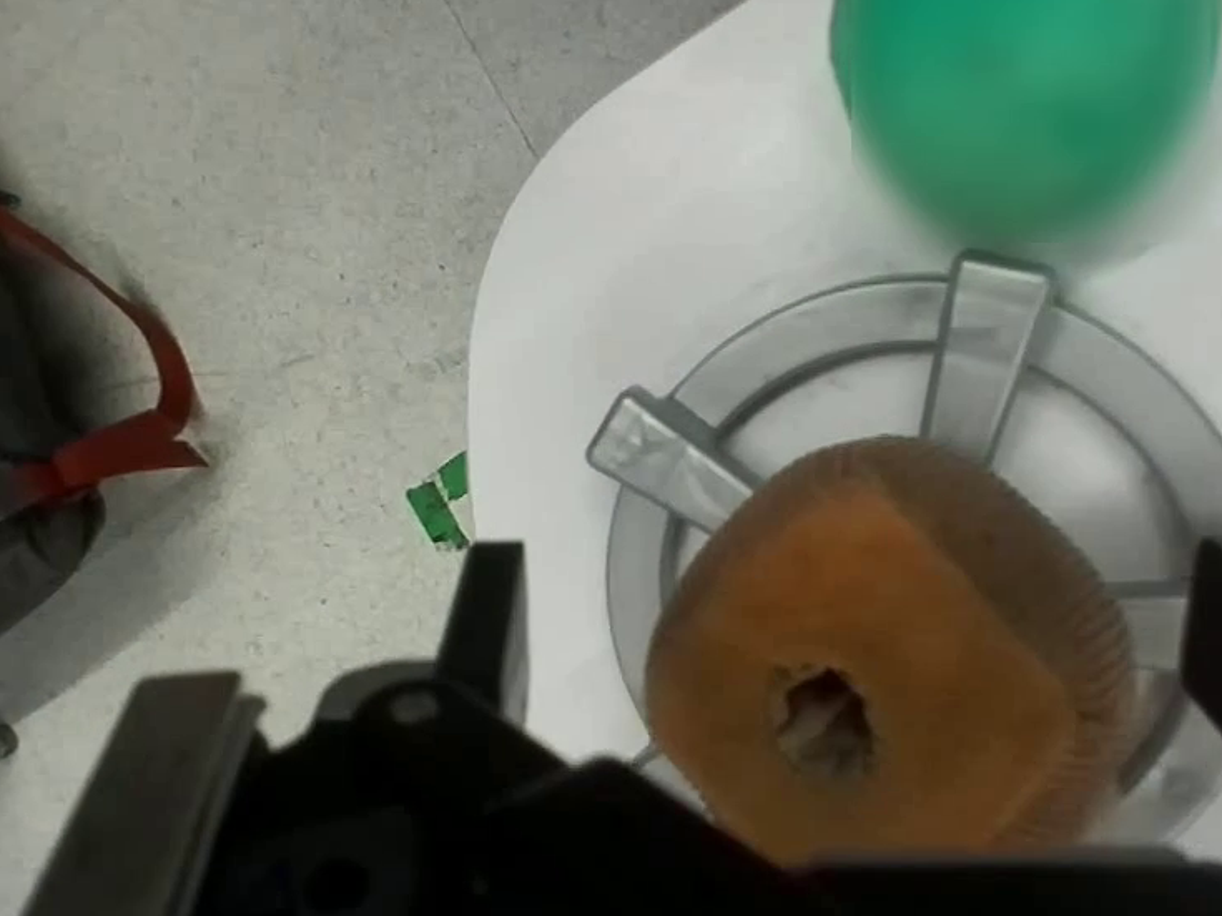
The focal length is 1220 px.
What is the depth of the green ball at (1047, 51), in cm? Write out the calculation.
Physical size ≈ 5.7 cm
Endpoints: (832, 51), (1216, 51)
Apparent size = 1216 - 832 = 384 px
Depth = focal length · physical size / apparent size = 1220 · 5.7 / 384 = 18.1 cm
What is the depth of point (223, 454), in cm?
87.4
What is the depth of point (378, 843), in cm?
11.3
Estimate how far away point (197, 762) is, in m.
0.10
